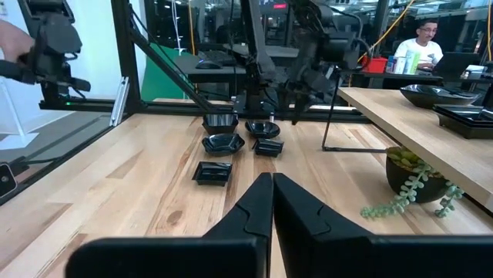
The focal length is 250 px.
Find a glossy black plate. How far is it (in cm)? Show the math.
Location: (223, 145)
Endpoints: (202, 144), (243, 144)
Apparent size = 243 - 202 = 41 px
True size: about 8.5 cm
Distance from the camera = focal length * true size / apparent size = 250 * 8.5 / 41 = 51.8 cm
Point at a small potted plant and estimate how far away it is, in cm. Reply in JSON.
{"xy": [420, 185], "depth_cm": 35.4}
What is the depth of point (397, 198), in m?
0.367
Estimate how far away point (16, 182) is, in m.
0.364
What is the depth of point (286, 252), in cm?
7.9
